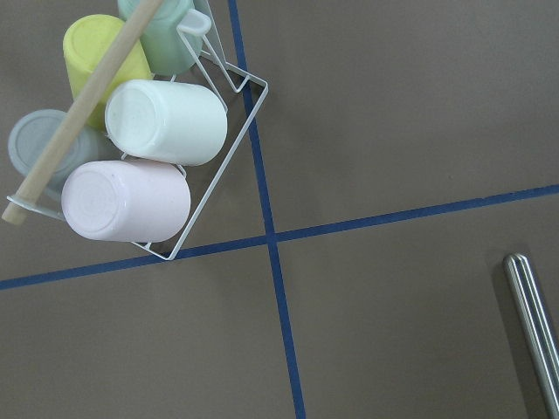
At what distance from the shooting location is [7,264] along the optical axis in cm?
44.8

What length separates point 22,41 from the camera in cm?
49.4

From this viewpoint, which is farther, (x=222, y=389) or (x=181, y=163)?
(x=222, y=389)

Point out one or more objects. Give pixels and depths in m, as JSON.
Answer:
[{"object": "cup rack", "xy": [214, 181], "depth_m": 0.449}]

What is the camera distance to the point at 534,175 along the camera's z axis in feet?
1.452

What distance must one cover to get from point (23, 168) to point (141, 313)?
201 mm

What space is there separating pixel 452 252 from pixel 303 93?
0.241 meters

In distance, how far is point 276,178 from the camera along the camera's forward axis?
45.3 centimetres

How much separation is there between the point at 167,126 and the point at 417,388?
1.140 feet

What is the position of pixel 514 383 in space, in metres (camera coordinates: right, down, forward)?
(0.237, 0.174, 0.408)

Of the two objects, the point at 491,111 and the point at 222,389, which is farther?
the point at 491,111

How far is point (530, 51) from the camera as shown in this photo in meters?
0.466

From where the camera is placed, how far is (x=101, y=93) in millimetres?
300

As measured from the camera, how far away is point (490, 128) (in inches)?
17.84

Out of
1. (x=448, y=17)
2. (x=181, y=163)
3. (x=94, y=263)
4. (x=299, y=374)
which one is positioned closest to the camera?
(x=181, y=163)

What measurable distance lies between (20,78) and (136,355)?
14.02 inches

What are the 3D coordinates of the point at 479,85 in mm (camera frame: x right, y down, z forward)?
(227, -144, 462)

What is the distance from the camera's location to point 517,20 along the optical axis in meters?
0.473
